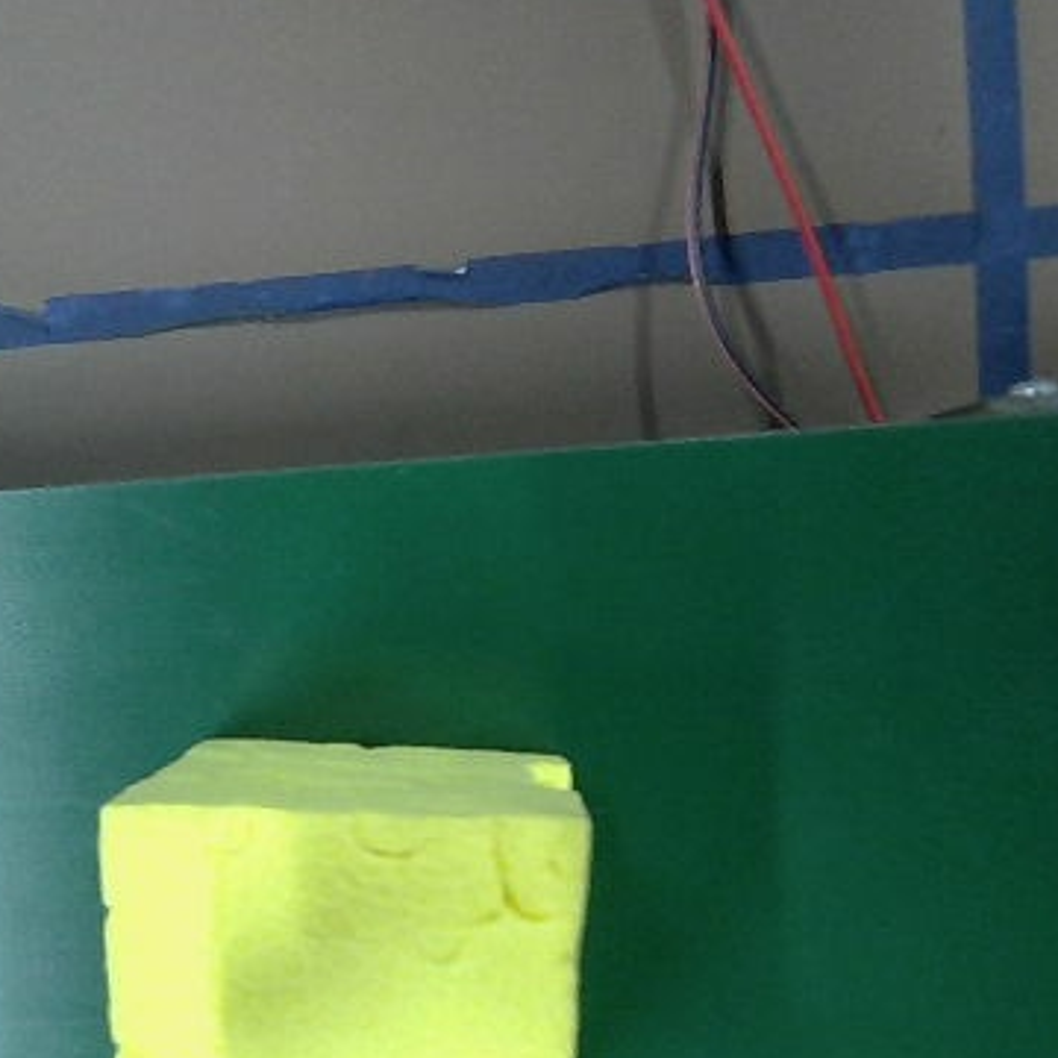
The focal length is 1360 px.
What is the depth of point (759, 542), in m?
0.214
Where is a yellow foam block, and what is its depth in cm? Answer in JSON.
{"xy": [345, 1021], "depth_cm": 18.0}
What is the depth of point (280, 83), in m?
0.282
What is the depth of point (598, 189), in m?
0.278
